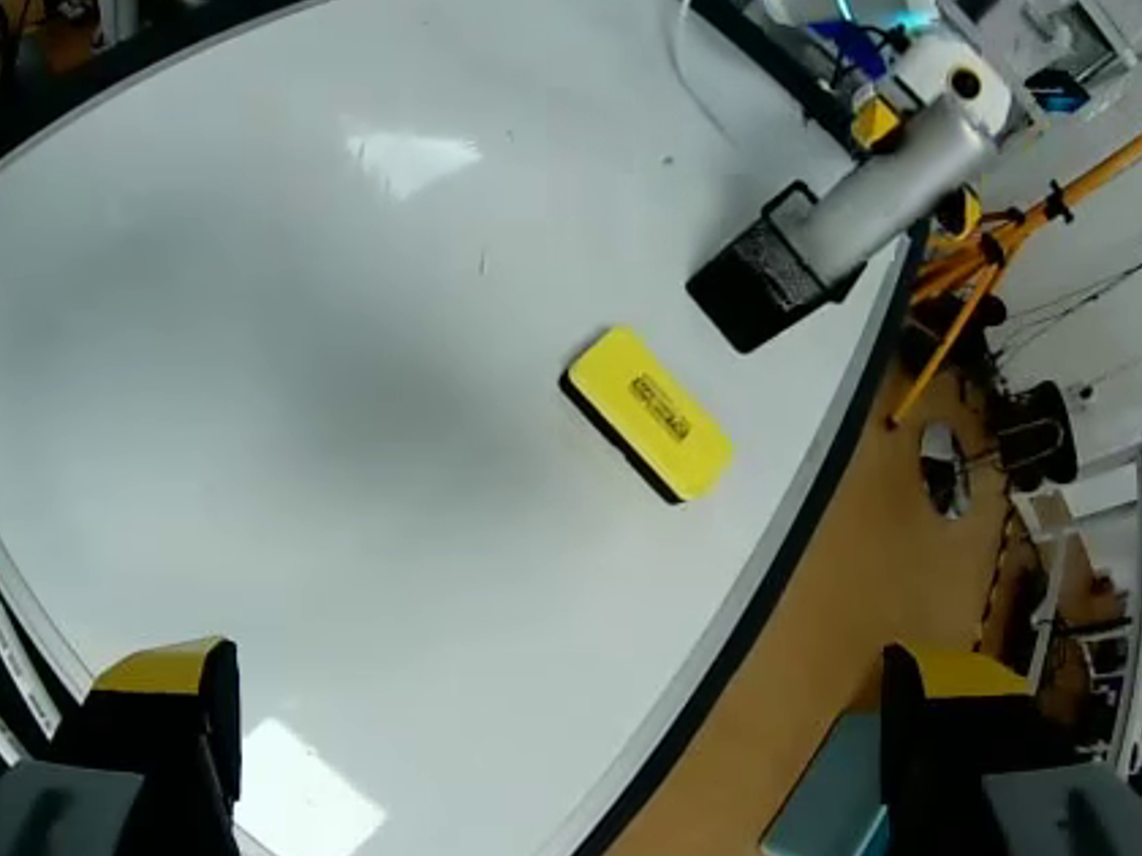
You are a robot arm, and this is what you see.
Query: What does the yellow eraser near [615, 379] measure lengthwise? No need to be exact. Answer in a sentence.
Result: The longest measurement of the yellow eraser near [615, 379] is around 11 cm.
